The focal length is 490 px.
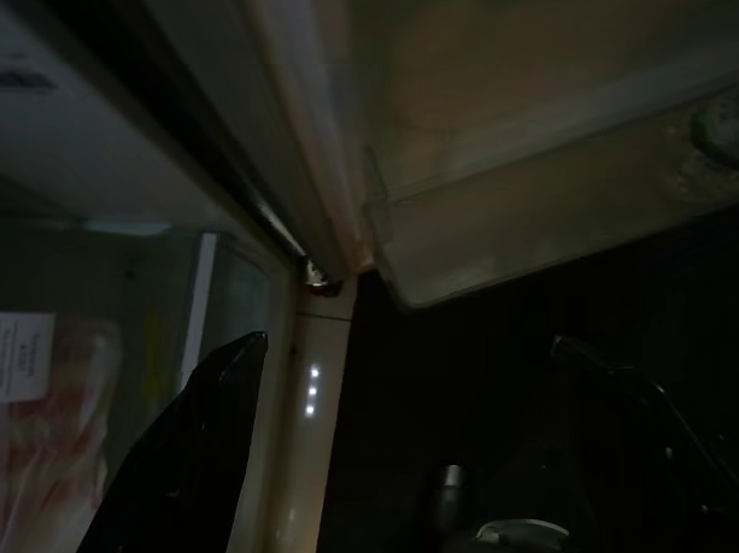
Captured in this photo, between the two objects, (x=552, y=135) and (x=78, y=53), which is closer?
(x=78, y=53)

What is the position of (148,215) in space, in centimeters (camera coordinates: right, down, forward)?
(-18.3, -5.1, 40.8)

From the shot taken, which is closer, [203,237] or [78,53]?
[78,53]

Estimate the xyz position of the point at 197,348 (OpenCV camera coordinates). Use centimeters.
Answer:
(-14.1, 5.9, 40.4)

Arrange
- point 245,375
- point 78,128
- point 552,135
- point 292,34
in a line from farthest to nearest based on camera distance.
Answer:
1. point 552,135
2. point 78,128
3. point 292,34
4. point 245,375

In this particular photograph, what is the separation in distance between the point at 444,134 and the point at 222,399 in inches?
10.86

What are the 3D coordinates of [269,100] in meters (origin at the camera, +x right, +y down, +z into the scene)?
(-0.044, -0.078, 0.216)

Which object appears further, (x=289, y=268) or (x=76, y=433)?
(x=289, y=268)

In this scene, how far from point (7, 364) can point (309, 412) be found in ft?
1.364

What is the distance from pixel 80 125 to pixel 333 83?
12.0 centimetres

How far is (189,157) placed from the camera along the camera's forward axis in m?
0.281

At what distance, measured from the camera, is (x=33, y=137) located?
9.84 inches

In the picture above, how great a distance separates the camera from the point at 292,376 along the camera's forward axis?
0.688 m

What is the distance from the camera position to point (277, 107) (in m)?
0.224

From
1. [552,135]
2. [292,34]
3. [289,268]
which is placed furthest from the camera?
[289,268]

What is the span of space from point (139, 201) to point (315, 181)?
146 millimetres

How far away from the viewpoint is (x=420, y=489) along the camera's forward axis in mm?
664

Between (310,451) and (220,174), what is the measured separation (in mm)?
471

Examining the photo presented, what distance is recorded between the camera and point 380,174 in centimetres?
35.0

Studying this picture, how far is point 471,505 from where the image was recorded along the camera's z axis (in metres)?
0.657

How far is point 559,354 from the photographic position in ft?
0.348

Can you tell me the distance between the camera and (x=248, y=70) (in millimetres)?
195

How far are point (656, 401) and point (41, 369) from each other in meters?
0.369
